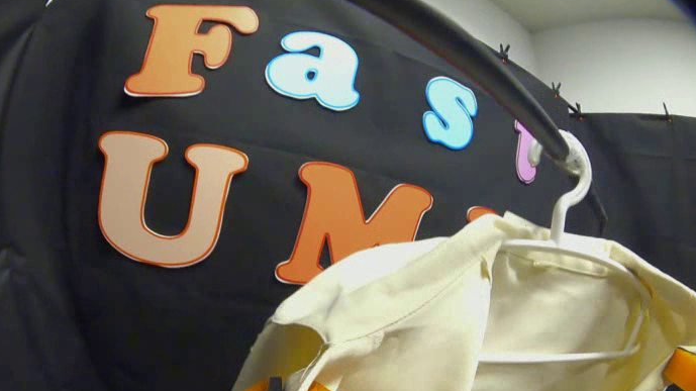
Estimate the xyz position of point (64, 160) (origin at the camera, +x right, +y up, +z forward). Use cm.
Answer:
(-66.6, 12.6, 54.9)

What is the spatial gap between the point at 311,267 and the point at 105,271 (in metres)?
0.509

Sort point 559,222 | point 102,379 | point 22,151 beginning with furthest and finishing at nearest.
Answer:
1. point 102,379
2. point 22,151
3. point 559,222

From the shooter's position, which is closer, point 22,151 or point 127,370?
point 22,151

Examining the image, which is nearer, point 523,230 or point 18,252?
point 523,230

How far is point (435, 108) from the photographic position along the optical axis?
900 millimetres

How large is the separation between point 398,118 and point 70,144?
845 millimetres

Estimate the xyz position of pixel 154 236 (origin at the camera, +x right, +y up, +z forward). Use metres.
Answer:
(-0.422, -0.096, 0.608)

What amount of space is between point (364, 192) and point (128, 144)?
56.6cm

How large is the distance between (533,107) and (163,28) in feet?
2.612

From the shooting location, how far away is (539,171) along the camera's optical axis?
44.08 inches

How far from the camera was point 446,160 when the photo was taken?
0.908 meters

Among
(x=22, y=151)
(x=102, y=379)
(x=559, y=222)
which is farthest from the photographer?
(x=102, y=379)

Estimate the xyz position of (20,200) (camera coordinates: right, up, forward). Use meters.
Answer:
(-0.725, 0.019, 0.444)

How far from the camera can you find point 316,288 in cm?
18.2

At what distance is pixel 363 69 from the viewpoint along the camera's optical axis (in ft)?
2.691

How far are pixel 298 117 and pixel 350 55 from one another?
10.60 inches

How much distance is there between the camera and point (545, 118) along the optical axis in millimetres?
176

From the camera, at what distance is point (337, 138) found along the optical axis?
775 mm

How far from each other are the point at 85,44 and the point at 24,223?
0.527m

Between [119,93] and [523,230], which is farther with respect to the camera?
[119,93]

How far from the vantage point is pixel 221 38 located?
661mm

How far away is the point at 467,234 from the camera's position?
0.190 metres
